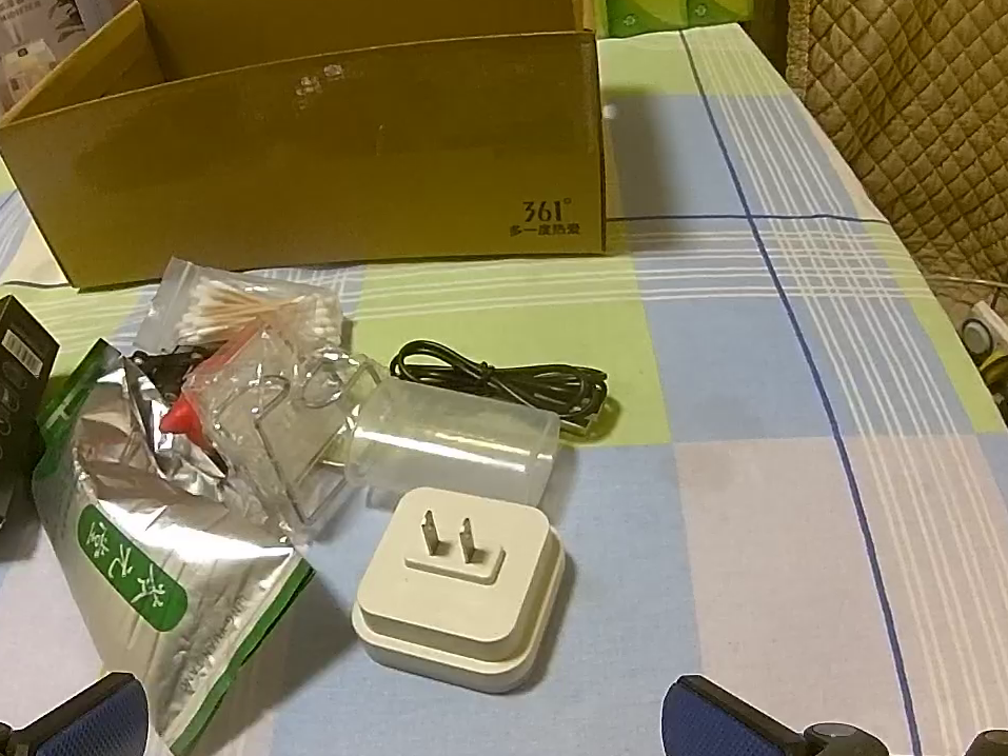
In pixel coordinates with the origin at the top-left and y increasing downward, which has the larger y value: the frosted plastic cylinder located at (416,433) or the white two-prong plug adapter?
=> the white two-prong plug adapter
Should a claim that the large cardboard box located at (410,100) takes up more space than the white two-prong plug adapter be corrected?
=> no
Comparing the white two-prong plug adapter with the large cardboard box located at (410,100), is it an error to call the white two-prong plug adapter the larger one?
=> yes
